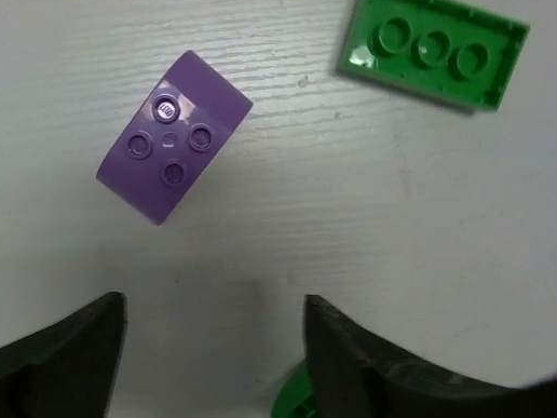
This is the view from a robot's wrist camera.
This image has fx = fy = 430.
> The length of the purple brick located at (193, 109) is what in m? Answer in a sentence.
Physically, the purple brick located at (193, 109) is about 0.060 m in length.
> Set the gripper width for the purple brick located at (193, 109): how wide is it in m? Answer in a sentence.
The purple brick located at (193, 109) measures 0.031 m across.
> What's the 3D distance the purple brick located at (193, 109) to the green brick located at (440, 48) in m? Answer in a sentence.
The estimated distance from the green brick located at (440, 48) to the purple brick located at (193, 109) is 0.098 m.
